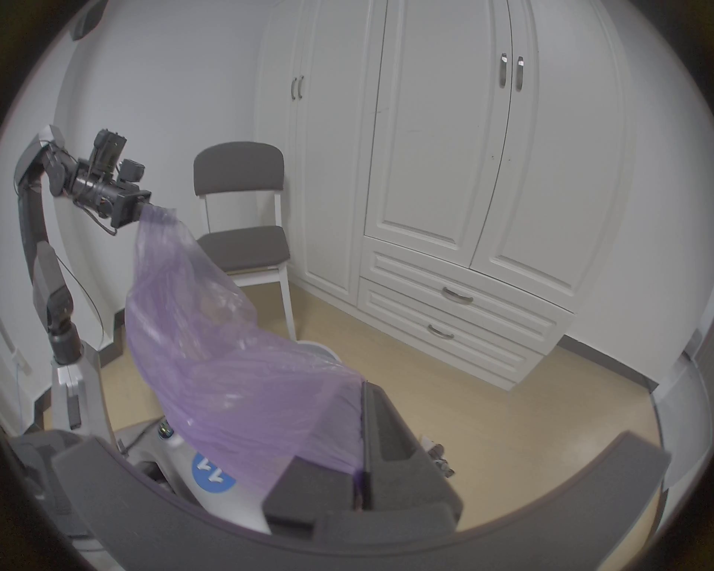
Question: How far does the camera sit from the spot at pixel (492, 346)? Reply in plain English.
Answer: Looks like 23.9 inches.

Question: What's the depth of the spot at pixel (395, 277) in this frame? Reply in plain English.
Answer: Somewhere near 28.9 inches.

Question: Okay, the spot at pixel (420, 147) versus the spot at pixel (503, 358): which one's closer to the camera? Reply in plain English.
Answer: The spot at pixel (420, 147) is nearer the lens.

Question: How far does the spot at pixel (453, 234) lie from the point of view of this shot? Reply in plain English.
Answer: Roughly 21.7 inches from the viewpoint.

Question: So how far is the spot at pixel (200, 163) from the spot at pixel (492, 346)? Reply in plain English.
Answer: Looks like 52.7 inches.

